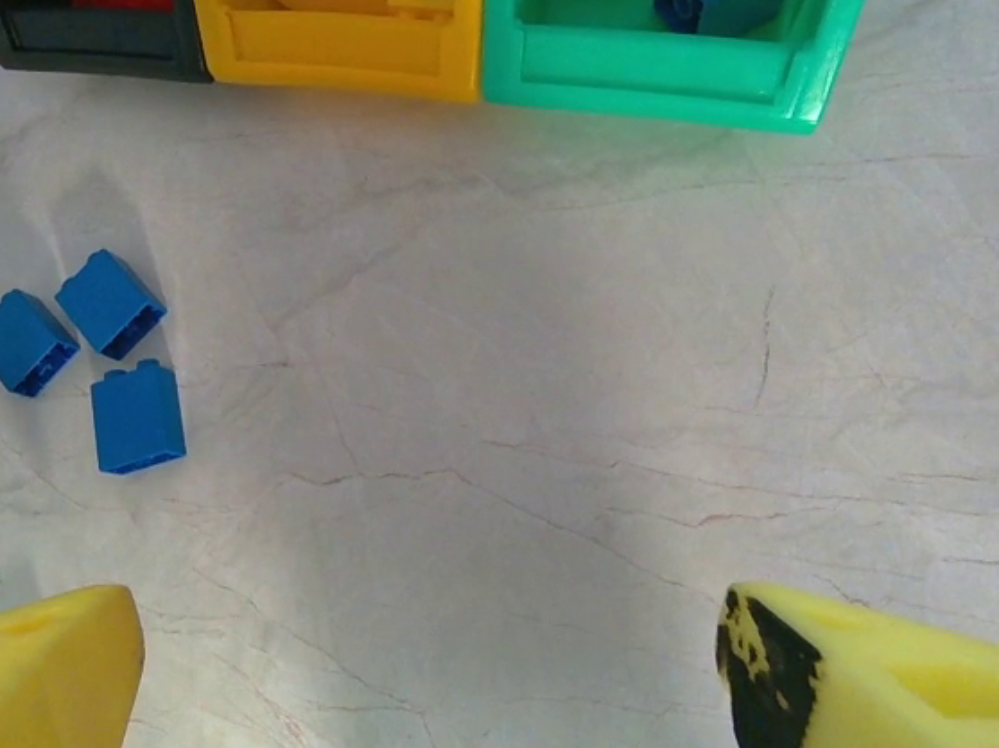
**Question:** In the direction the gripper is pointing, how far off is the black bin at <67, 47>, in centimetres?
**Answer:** 29 cm

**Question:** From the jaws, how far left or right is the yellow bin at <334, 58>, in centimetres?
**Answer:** left by 4 cm

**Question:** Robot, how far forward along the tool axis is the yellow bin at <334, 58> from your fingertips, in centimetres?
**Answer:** 24 cm

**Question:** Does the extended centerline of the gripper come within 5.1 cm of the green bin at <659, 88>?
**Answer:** nope

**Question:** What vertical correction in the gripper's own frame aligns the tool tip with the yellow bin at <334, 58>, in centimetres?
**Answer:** up by 6 cm

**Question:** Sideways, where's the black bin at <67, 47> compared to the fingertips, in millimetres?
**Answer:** left by 166 mm

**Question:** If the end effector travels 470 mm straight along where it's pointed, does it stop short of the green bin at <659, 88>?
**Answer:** nope

